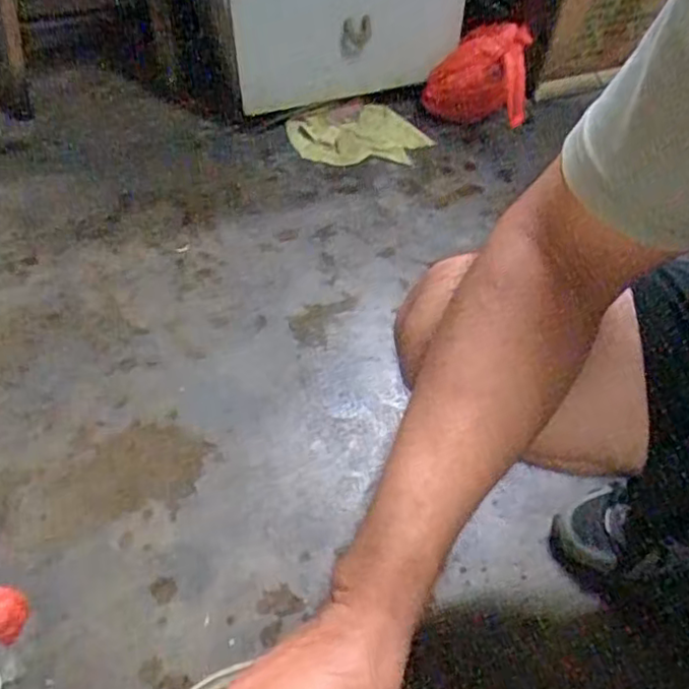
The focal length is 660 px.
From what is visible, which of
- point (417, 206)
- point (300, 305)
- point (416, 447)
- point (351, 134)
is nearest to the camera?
point (416, 447)

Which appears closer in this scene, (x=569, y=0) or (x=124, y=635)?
(x=124, y=635)

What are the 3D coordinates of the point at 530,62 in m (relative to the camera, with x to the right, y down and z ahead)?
(0.351, -0.531, 1.247)

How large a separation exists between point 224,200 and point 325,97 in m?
0.307

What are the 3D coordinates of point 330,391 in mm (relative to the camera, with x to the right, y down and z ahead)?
(-18, 62, 868)

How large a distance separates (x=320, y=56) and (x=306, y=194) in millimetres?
258

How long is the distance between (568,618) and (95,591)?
0.501m

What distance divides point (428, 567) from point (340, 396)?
523 millimetres

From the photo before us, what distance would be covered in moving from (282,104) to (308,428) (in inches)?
27.71

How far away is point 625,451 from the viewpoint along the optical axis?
458 millimetres

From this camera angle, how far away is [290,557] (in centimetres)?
72.6

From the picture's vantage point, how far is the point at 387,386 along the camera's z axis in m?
0.872

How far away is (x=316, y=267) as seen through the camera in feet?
3.358

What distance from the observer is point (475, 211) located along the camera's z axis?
1.117m

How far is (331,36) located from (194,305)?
0.533 m

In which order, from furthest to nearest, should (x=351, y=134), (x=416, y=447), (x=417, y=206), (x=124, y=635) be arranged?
(x=351, y=134) > (x=417, y=206) > (x=124, y=635) > (x=416, y=447)

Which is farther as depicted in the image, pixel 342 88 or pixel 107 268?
pixel 342 88

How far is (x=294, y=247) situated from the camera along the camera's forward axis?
1.065 metres

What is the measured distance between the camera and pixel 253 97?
1221mm

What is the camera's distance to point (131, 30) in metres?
0.941

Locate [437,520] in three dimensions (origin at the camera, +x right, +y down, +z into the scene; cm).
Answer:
(4.9, 9.2, 34.7)

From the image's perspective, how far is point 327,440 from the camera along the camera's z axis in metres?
0.822

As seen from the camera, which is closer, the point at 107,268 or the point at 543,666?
the point at 543,666
